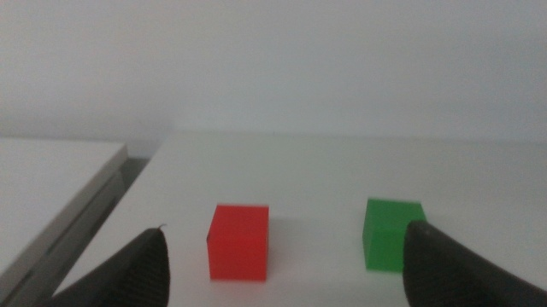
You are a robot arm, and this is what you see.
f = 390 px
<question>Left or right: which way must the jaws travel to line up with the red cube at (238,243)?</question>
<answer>left</answer>
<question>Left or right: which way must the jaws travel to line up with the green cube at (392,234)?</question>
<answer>right</answer>
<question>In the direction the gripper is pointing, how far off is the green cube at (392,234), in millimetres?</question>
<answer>~213 mm</answer>
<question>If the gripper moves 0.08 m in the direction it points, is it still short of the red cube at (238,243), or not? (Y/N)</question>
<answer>Y</answer>
